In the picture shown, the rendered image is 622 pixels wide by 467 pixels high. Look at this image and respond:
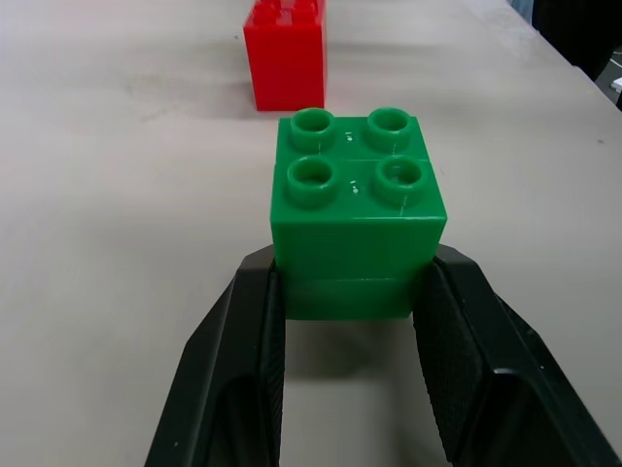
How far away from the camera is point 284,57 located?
156 mm

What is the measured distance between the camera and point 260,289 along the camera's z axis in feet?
0.247

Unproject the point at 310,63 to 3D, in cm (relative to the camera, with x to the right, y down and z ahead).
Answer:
(0.0, -6.9, 15.8)

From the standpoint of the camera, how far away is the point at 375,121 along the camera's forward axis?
8.9cm

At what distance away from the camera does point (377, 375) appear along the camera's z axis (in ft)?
0.293

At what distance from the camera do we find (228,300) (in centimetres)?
7.4

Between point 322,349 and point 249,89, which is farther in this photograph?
point 249,89

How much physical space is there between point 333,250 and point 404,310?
30 mm

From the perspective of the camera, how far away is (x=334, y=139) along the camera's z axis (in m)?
0.088

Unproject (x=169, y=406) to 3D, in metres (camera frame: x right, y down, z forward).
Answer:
(-0.022, 0.027, 0.059)

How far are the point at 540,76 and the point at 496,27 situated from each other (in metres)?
0.059

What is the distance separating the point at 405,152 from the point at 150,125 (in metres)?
0.132

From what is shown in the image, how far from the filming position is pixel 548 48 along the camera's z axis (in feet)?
0.690

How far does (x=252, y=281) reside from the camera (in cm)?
7.8

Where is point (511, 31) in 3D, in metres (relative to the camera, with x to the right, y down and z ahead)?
(0.118, -0.118, 0.226)

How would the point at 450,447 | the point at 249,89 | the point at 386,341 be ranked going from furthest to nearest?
the point at 249,89
the point at 386,341
the point at 450,447

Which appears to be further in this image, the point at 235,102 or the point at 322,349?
the point at 235,102

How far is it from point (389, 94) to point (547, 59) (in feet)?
0.311

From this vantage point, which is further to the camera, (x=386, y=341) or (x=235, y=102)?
(x=235, y=102)

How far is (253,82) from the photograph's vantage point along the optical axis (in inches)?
6.47

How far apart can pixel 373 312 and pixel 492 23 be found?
223 millimetres

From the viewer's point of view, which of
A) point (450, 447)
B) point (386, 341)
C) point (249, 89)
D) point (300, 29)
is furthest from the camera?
point (249, 89)
